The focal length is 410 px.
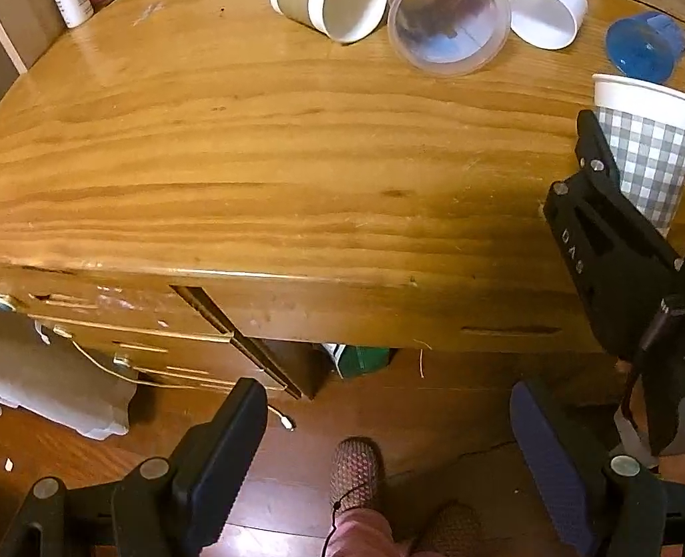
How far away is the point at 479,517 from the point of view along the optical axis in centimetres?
75.4

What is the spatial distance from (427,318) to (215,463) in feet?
0.668

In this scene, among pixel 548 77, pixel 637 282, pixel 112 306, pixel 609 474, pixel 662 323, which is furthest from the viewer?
pixel 112 306

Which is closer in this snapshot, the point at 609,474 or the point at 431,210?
the point at 609,474

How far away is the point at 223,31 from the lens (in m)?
0.321

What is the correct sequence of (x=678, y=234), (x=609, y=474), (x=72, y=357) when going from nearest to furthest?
1. (x=609, y=474)
2. (x=678, y=234)
3. (x=72, y=357)

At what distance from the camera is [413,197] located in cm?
22.9

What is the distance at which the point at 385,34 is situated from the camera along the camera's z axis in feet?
0.987

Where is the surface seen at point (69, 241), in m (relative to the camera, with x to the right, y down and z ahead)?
(-0.187, -0.024, 0.233)

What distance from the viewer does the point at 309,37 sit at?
11.98 inches

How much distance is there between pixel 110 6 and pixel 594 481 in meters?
0.643

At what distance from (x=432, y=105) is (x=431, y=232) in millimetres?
105

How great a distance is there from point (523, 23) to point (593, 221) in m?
0.253

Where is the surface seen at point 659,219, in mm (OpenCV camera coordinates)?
(166, -32, 167)

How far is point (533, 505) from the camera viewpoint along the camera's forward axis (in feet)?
2.458

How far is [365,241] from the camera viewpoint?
0.218m

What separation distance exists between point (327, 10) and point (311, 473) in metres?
0.845

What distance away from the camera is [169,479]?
0.073m

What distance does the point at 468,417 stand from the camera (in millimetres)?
849

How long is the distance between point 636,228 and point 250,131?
234 mm

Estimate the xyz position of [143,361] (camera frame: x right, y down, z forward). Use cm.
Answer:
(-32.3, 13.2, 59.9)

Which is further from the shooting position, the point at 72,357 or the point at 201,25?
the point at 72,357

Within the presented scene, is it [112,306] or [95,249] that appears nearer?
[95,249]
